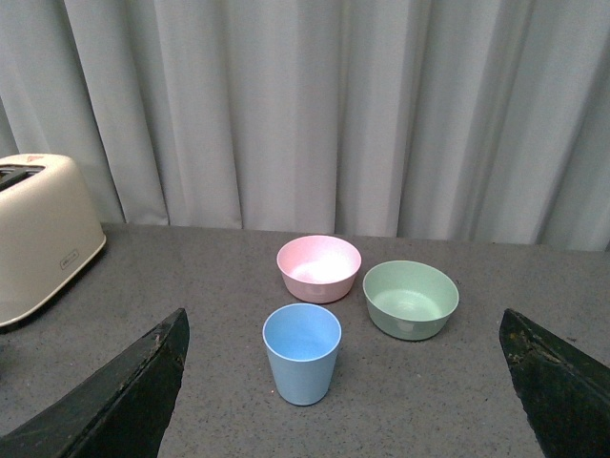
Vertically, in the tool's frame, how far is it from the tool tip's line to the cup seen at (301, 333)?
Down: 232 mm.
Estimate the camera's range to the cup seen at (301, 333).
414 mm.
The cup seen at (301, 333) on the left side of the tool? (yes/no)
Yes.
